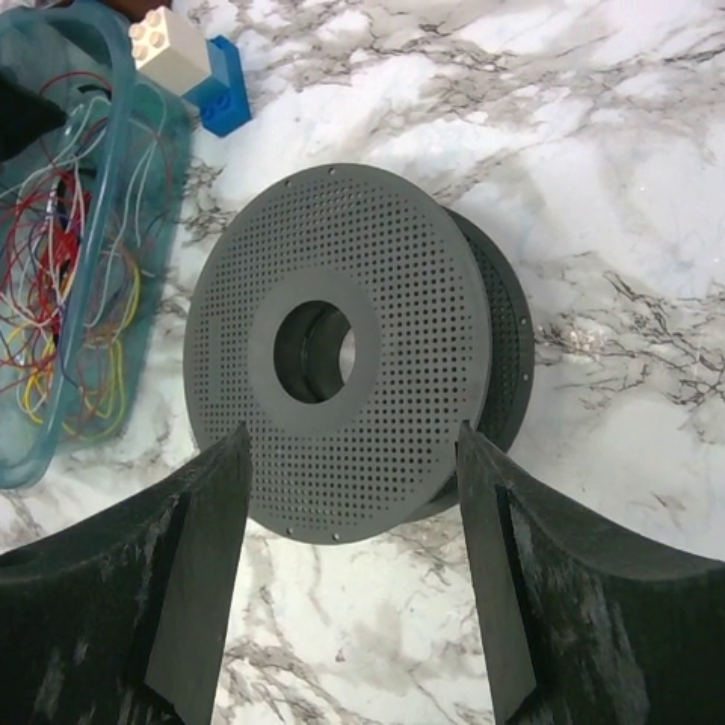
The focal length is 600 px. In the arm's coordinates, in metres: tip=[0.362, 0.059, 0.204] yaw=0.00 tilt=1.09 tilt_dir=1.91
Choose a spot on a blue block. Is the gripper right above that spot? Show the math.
Blue block: at (219, 97)
Spot straight below the gripper: (558, 438)
Offset right in the picture ≈ -0.222 m
Offset up in the picture ≈ 0.246 m
Picture right, in the arm's axes = (cos(yaw), sin(yaw)) = (cos(0.00), sin(0.00)) = (1.000, 0.000)
Picture up, in the arm's axes = (-sin(yaw), cos(yaw)) = (0.000, 1.000)
Move = offset right * picture right + offset up * picture up = -0.222 * (1.000, 0.000) + 0.246 * (0.000, 1.000) = (-0.222, 0.246) m
Target = tip + move = (0.362, 0.059) + (-0.222, 0.246) = (0.140, 0.305) m
Length of the move = sqrt((-0.222)^2 + 0.246^2) = 0.331 m
Lined up (within 0.02 m)? 0.331 >= 0.02, so no
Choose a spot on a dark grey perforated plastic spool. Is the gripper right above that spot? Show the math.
Dark grey perforated plastic spool: at (348, 237)
Spot straight below the gripper: (558, 438)
Offset right in the picture ≈ -0.084 m
Offset up in the picture ≈ 0.103 m
Picture right, in the arm's axes = (cos(yaw), sin(yaw)) = (cos(0.00), sin(0.00)) = (1.000, 0.000)
Picture up, in the arm's axes = (-sin(yaw), cos(yaw)) = (0.000, 1.000)
Move = offset right * picture right + offset up * picture up = -0.084 * (1.000, 0.000) + 0.103 * (0.000, 1.000) = (-0.084, 0.103) m
Target = tip + move = (0.362, 0.059) + (-0.084, 0.103) = (0.278, 0.162) m
Length of the move = sqrt((-0.084)^2 + 0.103^2) = 0.133 m
Lined up (within 0.02 m)? 0.133 >= 0.02, so no
